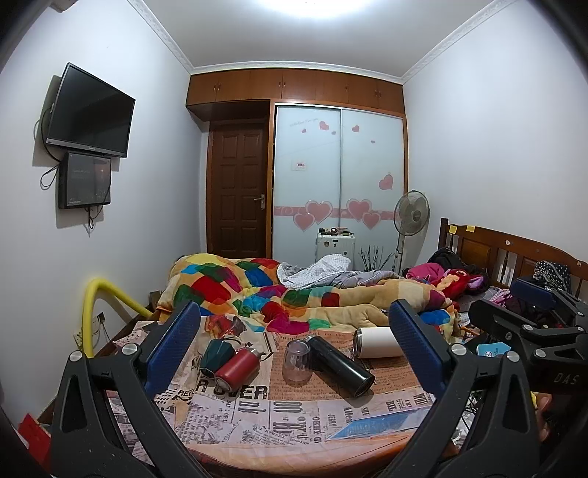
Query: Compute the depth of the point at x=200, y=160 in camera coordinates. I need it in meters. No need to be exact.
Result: 2.8 m
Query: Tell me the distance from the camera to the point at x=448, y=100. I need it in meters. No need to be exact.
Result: 1.4 m
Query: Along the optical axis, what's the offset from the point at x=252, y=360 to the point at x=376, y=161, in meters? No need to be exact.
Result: 1.8 m
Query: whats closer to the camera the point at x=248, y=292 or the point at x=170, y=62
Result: the point at x=248, y=292
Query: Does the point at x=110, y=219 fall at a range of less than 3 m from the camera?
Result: yes
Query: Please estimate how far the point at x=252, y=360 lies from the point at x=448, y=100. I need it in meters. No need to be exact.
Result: 2.2 m
